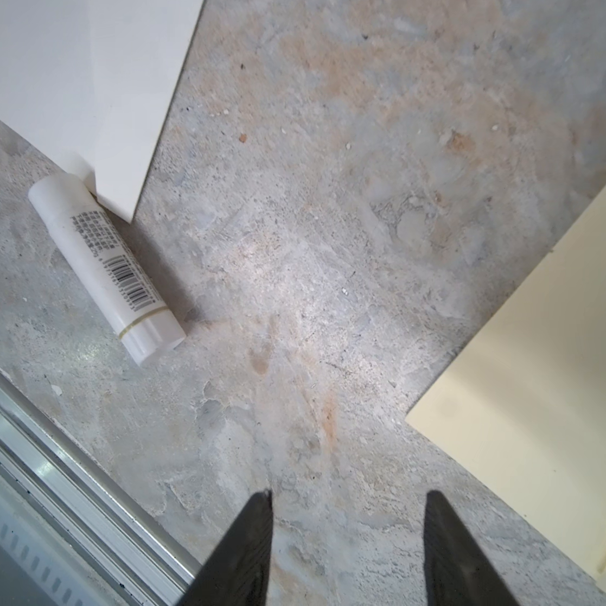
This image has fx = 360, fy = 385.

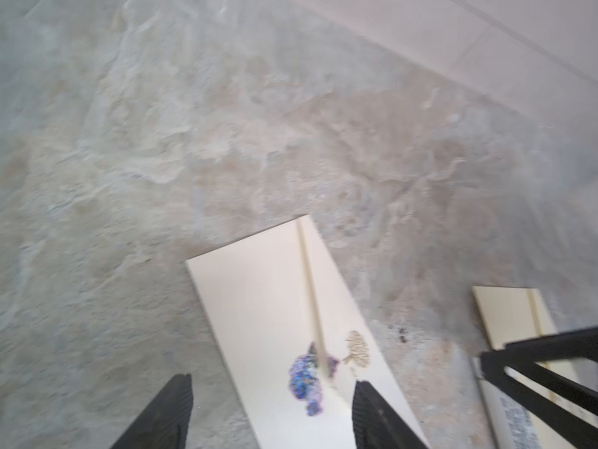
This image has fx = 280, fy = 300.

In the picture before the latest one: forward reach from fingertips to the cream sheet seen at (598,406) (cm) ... 4
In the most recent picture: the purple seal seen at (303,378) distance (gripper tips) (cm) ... 11
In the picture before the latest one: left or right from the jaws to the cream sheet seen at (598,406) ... right
